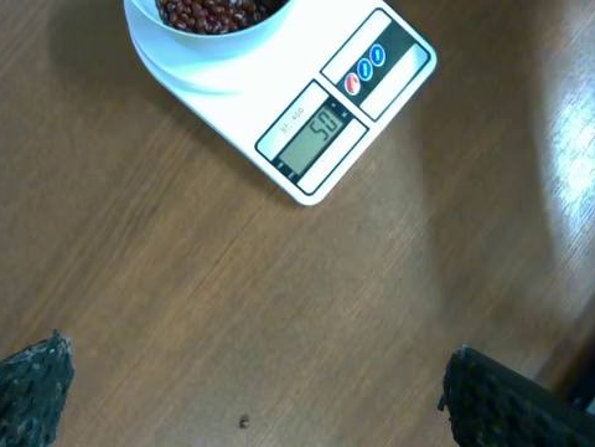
For this image, determine the depth of the point at x=231, y=419. Give it in mm.
288 millimetres
What depth would a depth sensor at the camera report for the point at x=37, y=36, in mm?
310 millimetres
Need depth of the point at x=159, y=394 from the camera. Give it in mm.
287 millimetres
